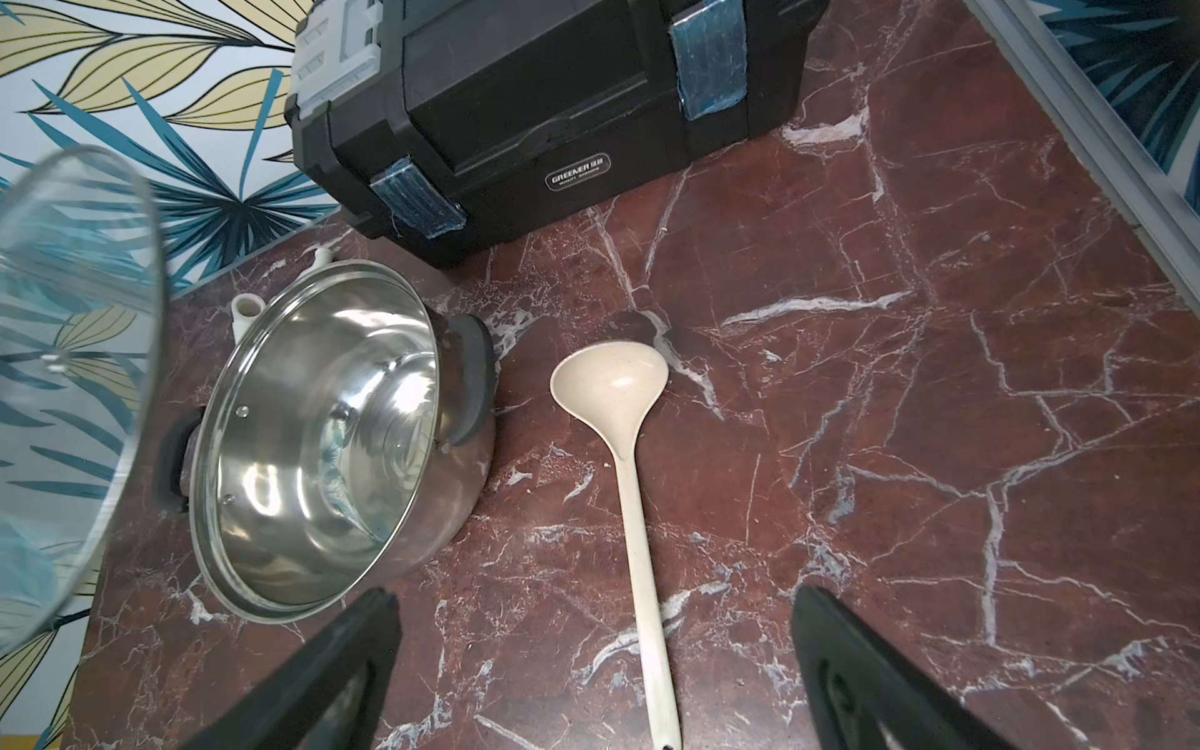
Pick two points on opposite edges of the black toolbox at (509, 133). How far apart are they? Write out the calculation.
Real size ≈ 39.2 cm
Edge pixels: (292, 133), (764, 133)
Apparent size = 764 - 292 = 472 px
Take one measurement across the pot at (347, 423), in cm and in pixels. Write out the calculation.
Real size ≈ 25.0 cm
Edge pixels: (222, 601), (439, 315)
Apparent size = sqrt((439 - 222)^2 + (601 - 315)^2) = 359 px
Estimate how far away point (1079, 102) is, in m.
0.316
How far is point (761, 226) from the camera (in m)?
0.358
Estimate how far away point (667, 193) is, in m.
0.401
